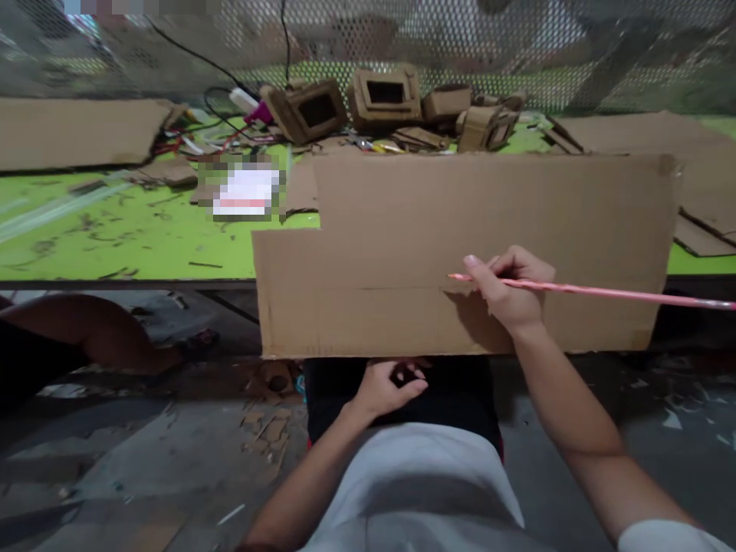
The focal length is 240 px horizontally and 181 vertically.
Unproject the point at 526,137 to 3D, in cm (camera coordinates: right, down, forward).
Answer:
(35.0, -40.2, 51.1)

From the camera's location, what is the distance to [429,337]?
27.6 centimetres

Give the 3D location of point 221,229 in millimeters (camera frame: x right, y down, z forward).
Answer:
(-197, -84, 360)

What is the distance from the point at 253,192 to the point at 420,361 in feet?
1.42

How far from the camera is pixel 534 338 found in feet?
0.72

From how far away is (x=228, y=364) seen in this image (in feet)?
3.50

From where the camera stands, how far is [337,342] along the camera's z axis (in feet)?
0.94

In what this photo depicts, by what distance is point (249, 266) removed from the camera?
30.4 cm

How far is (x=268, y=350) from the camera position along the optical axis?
293 mm

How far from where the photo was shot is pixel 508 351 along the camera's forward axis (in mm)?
271

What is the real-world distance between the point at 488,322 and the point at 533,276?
10.3 cm

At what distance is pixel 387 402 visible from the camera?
0.897 feet

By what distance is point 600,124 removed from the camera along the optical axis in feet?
1.56

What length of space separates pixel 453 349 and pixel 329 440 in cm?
21.1

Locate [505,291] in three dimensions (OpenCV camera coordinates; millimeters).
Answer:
(117, 17, 195)
